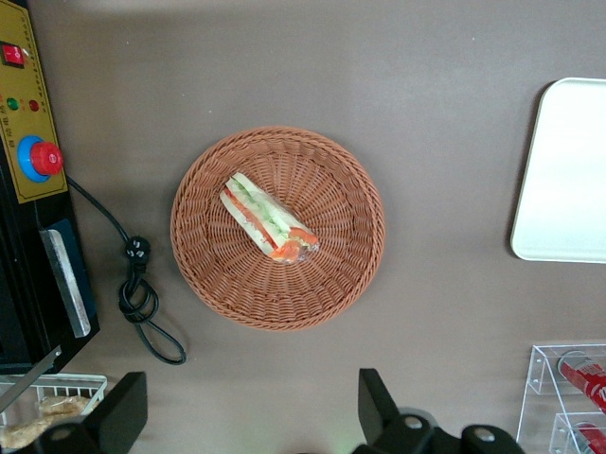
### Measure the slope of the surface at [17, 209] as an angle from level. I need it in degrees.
About 87°.

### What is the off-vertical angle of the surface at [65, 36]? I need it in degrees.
About 90°.

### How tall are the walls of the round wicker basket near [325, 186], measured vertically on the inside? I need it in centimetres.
About 4 cm.

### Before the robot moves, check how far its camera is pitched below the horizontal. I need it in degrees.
About 76°.

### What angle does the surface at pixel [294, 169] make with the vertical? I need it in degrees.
About 82°.

